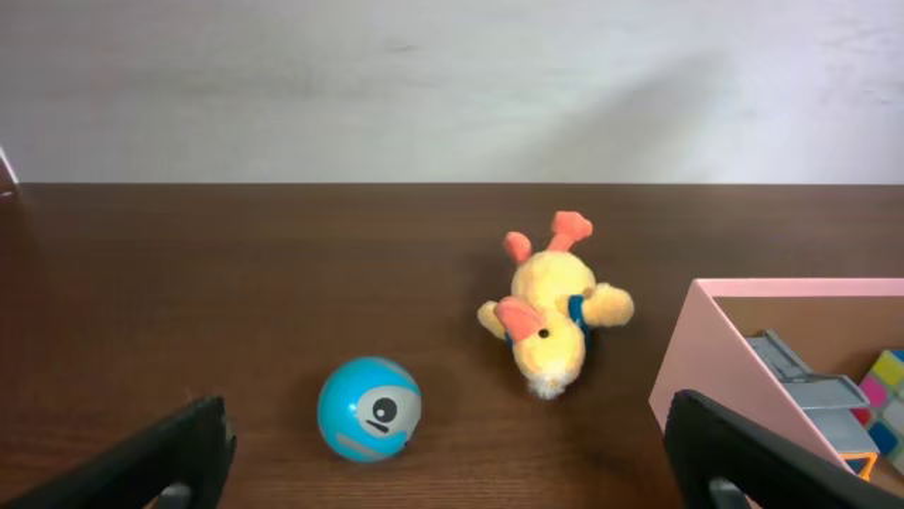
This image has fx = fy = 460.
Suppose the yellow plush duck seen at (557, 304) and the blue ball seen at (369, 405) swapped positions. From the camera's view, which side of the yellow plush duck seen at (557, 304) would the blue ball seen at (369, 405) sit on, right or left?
right
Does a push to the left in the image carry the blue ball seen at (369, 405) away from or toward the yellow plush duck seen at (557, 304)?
away from
